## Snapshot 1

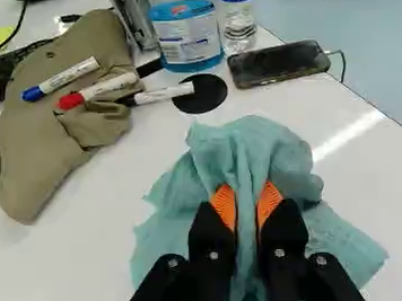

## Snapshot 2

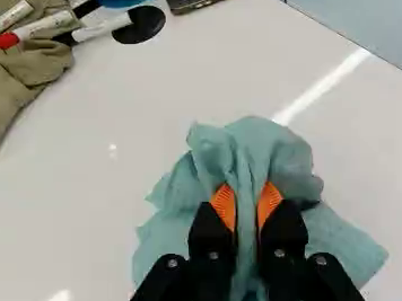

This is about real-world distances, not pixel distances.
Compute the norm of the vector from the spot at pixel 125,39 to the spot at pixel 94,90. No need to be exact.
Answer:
100 millimeters
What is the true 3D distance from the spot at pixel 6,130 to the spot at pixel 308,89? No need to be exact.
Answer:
414 millimeters
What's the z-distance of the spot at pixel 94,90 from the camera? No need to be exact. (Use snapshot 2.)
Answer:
411 millimeters
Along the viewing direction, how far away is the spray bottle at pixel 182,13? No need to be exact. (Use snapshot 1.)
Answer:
385 millimeters
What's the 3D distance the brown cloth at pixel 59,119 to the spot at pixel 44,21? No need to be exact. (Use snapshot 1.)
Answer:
368 millimeters
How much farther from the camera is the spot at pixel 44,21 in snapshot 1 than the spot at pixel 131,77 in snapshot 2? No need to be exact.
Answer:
239 millimeters
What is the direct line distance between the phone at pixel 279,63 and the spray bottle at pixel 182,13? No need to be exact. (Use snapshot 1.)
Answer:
169 millimeters
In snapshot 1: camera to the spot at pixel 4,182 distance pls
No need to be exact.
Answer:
381 millimeters
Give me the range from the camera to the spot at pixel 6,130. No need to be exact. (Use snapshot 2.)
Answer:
415 millimeters
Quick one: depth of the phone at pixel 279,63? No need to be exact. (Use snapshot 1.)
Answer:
430 millimeters
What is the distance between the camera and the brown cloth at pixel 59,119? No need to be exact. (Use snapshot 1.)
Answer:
410 millimeters
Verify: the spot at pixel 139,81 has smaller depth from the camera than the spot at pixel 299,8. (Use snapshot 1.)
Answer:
yep
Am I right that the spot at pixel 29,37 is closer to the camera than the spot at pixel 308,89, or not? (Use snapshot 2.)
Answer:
nope
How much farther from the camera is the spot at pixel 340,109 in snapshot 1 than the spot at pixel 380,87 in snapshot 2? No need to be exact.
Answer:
66 millimeters
